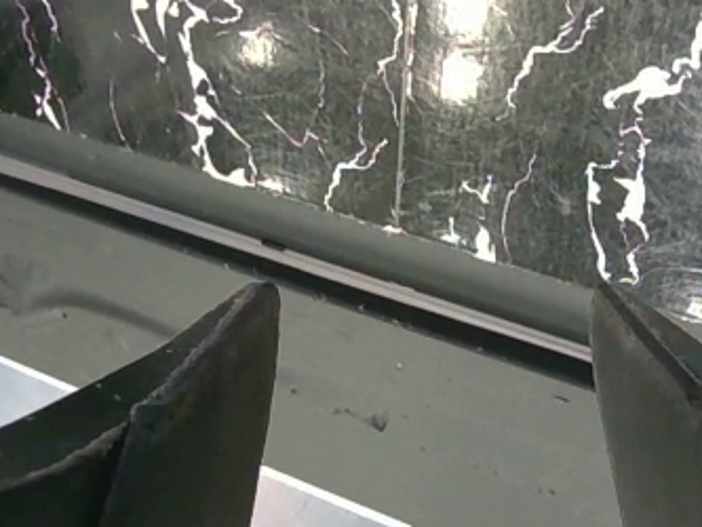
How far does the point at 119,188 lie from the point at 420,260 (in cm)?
14.4

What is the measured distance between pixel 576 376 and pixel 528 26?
13.4 cm

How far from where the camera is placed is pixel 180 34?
0.29 m

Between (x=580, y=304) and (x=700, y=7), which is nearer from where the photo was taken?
(x=700, y=7)

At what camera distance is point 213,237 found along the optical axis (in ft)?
1.17

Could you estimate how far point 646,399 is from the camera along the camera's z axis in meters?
0.11

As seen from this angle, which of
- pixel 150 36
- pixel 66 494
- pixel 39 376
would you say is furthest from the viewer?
pixel 39 376

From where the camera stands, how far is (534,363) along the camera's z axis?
0.30 m

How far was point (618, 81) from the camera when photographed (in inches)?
8.89

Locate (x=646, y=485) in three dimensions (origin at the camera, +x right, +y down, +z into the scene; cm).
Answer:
(4.0, 3.0, 11.1)

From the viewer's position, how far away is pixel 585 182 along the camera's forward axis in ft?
0.82

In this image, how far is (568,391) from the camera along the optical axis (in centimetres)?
30.1

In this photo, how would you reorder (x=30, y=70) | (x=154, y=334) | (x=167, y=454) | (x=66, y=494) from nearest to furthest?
(x=66, y=494) → (x=167, y=454) → (x=30, y=70) → (x=154, y=334)

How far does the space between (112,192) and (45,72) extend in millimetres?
59

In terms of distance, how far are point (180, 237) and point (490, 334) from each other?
0.14 metres

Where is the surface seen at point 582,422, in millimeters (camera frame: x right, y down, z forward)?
(87, 59, 306)

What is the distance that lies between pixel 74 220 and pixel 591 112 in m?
0.24

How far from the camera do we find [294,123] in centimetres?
29.3

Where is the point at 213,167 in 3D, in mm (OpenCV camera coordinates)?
(-52, -37, 324)

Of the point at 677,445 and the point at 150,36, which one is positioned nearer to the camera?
the point at 677,445

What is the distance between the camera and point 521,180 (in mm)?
261

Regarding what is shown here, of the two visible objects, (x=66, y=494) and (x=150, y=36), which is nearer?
(x=66, y=494)

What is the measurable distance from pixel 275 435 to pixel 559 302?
0.17 m
